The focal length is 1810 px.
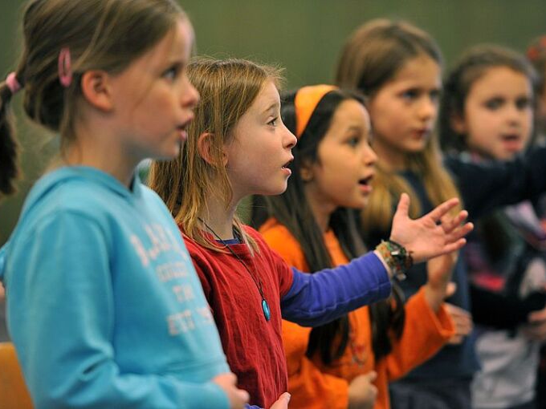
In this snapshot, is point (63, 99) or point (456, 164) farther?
point (456, 164)

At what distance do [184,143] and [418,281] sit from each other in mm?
1755

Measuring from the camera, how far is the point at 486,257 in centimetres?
665

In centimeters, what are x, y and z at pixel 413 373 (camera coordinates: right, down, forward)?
(43, 51, 547)

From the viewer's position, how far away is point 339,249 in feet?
15.8

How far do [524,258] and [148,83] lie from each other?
4.19 meters

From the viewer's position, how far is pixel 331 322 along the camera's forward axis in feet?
14.7

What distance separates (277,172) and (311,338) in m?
0.94

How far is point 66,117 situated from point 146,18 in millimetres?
192

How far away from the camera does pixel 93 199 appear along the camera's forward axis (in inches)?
102

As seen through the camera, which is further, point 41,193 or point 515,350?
point 515,350

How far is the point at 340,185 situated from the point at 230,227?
1.00 m

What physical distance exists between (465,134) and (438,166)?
142cm

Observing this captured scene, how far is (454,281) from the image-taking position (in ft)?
18.1

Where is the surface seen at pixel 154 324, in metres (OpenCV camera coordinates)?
(-0.17, 0.18, 2.64)

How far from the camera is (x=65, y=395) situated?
2.45 m

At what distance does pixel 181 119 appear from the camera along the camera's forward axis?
8.90 feet

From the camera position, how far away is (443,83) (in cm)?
740

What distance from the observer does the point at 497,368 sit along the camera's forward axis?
6.40 m

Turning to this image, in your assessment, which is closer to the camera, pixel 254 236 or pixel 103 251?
pixel 103 251

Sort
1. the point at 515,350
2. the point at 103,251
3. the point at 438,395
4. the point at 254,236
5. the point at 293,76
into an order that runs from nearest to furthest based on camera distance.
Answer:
the point at 103,251 → the point at 254,236 → the point at 438,395 → the point at 515,350 → the point at 293,76

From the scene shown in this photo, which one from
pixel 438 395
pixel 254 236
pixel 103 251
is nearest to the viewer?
pixel 103 251

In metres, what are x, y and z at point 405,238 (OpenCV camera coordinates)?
(0.29, 0.08, 3.98)
